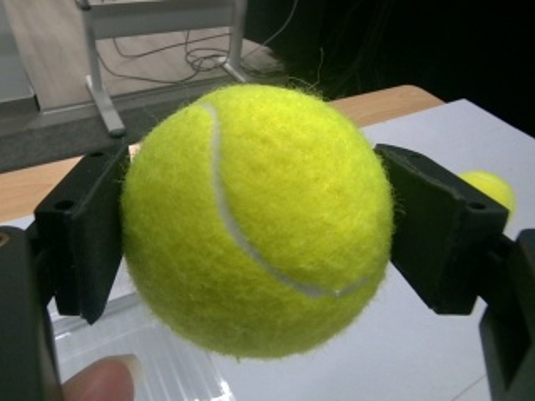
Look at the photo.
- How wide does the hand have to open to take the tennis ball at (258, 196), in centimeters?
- 6.6 cm
